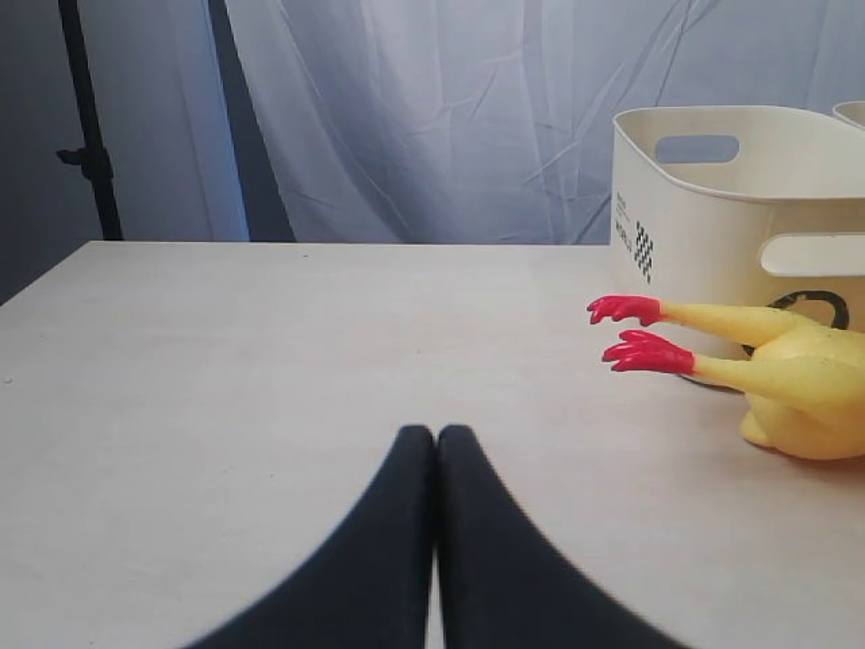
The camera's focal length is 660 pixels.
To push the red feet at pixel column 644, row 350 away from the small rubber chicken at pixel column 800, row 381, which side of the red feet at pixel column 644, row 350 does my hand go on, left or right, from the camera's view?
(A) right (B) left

A

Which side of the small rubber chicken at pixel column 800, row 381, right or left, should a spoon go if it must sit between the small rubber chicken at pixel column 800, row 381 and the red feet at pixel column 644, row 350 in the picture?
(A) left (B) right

A

